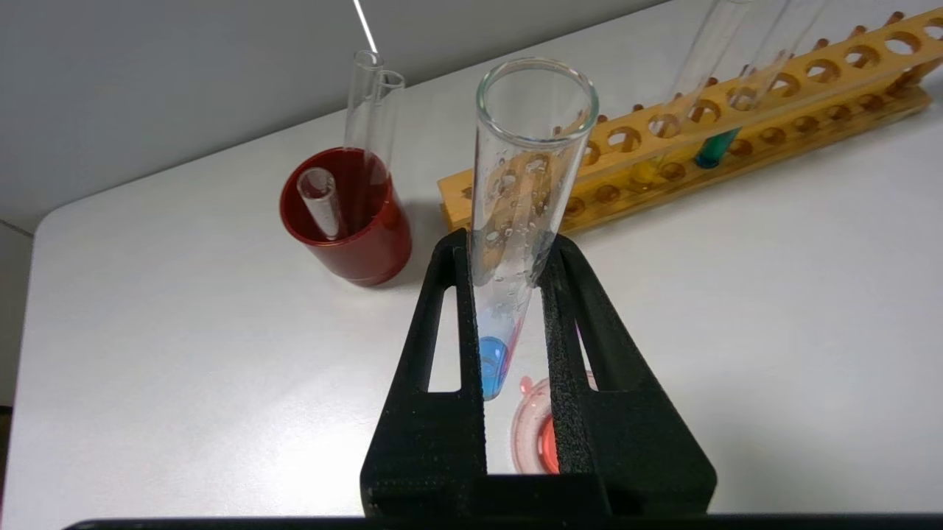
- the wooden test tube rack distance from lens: 0.322 meters
